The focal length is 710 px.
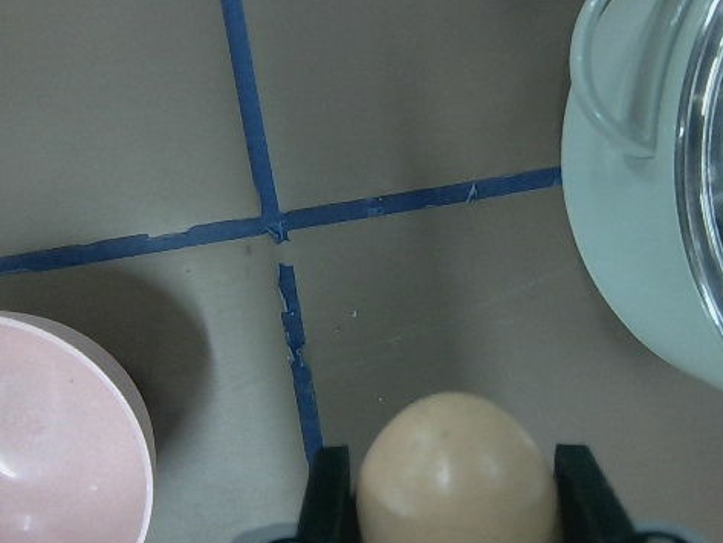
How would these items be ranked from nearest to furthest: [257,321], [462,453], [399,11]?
[462,453] < [399,11] < [257,321]

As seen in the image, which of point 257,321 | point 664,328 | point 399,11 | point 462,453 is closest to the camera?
point 462,453

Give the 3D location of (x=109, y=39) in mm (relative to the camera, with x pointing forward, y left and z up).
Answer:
(343, 122, 113)

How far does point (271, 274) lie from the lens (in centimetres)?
36.7

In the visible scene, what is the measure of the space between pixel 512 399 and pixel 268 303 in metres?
0.14

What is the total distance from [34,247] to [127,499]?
0.13 metres

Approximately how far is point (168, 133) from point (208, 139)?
0.02m

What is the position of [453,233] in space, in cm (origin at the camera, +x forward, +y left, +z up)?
(36.8, -4.8, 2.0)

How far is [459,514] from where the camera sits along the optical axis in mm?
136

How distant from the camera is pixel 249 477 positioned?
0.39 metres

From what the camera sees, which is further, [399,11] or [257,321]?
[257,321]

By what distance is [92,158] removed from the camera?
1.155ft

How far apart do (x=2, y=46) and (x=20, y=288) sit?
0.12 m

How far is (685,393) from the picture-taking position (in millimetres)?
391

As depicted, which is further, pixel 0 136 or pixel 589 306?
pixel 589 306

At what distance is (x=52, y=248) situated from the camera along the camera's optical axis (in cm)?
35.9

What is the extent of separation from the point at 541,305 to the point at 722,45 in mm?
175

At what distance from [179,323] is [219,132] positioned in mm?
99

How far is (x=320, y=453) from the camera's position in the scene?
0.16m

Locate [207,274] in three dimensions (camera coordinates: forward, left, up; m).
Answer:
(0.365, 0.078, -0.001)

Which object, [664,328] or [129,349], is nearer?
[664,328]

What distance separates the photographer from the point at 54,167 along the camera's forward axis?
0.35 metres

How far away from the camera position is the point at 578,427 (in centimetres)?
39.1
